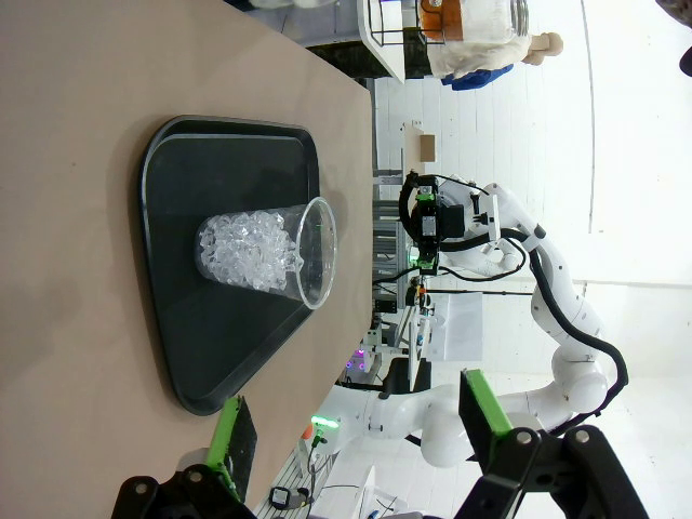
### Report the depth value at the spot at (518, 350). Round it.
3.60 meters.

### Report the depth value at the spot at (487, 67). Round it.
1.91 meters.

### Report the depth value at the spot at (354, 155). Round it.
0.74 meters.

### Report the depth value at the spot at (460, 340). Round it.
2.31 meters.

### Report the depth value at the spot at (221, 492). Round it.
0.09 meters.

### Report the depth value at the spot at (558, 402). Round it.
0.69 meters.

